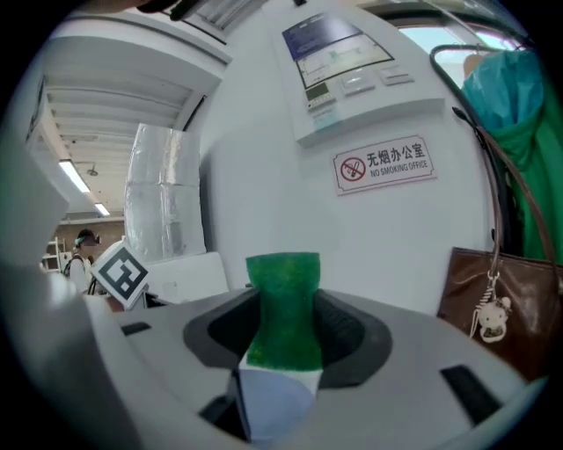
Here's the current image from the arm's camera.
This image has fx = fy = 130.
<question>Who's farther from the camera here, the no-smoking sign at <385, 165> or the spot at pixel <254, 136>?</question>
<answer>spot at pixel <254, 136></answer>
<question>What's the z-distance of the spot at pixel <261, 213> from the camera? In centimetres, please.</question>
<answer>49.0</answer>
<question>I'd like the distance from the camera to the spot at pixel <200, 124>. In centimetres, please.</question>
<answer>91.1</answer>
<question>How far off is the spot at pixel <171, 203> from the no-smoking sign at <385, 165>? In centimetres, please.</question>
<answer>81.5</answer>
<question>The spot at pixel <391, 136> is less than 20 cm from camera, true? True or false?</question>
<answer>false</answer>
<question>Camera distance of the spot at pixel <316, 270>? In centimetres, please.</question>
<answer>9.8</answer>
